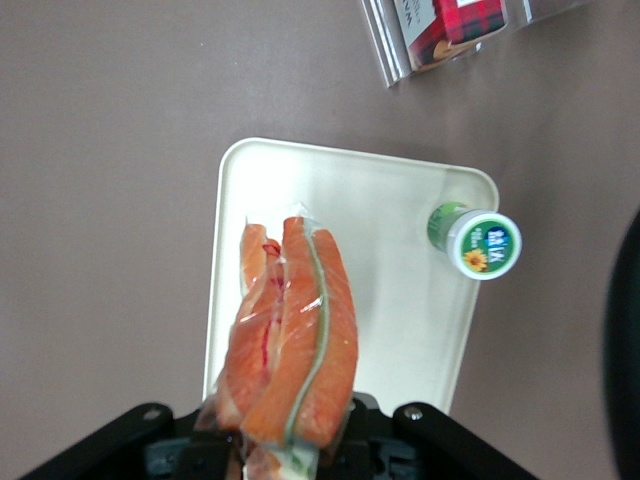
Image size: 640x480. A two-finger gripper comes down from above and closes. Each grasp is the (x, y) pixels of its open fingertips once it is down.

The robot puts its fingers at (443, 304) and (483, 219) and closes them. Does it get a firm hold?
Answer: No

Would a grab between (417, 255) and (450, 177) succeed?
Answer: No

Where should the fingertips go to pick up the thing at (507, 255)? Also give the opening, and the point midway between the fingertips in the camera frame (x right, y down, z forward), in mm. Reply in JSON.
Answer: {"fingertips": [[448, 275], [497, 200]], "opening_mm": 75, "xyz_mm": [126, -1, 327]}

